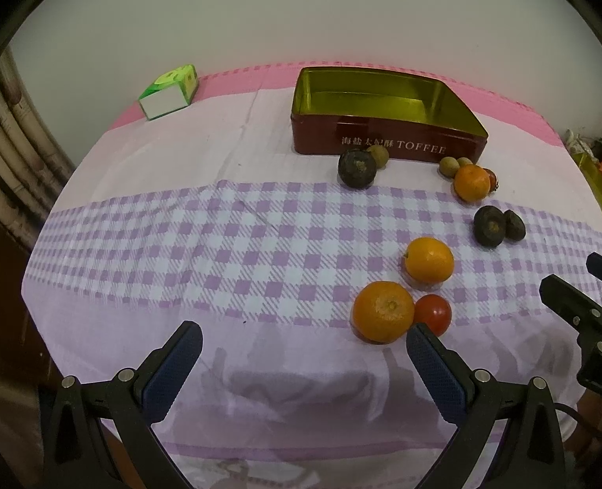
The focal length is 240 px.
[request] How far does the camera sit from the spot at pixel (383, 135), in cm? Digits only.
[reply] 22.1
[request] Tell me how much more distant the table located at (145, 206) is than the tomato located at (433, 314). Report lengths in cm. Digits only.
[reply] 10.2
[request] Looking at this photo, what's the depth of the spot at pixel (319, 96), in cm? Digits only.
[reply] 33.6
